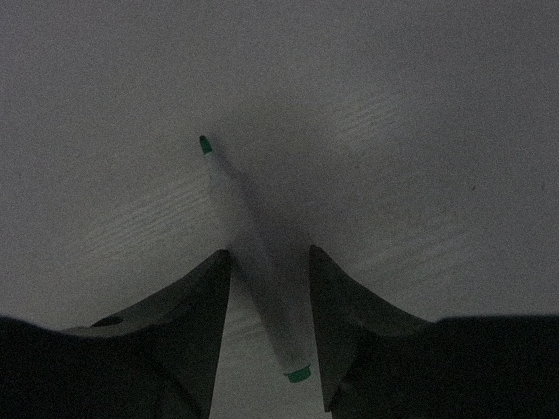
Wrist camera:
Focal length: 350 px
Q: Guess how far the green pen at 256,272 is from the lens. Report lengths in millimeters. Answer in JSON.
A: {"estimate_mm": 152}
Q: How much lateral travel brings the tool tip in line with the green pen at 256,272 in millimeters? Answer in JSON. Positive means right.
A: {"right_mm": -6}
